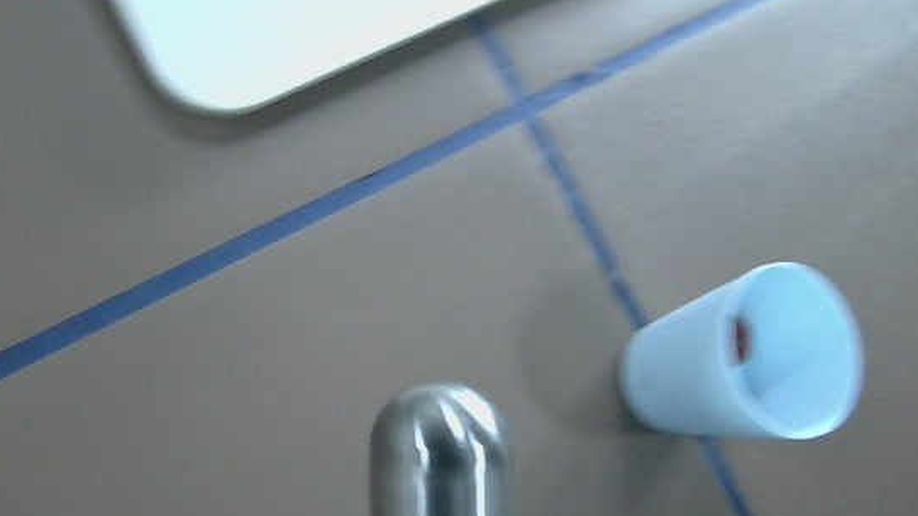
1. For my lab report, what is the width of the cup at (761, 357)?
Options: 7.0 centimetres | 15.0 centimetres | 3.3 centimetres | 32.1 centimetres
7.0 centimetres
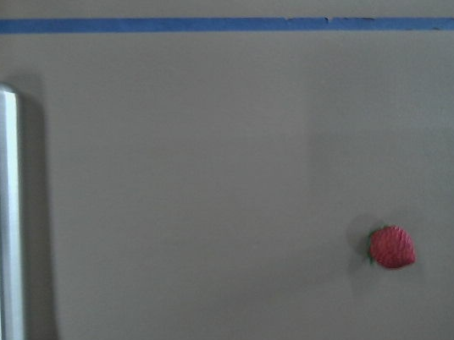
2. For my lab report, what is the width of the strawberry at (390, 243)?
Options: 3.1 centimetres | 5.9 centimetres
3.1 centimetres
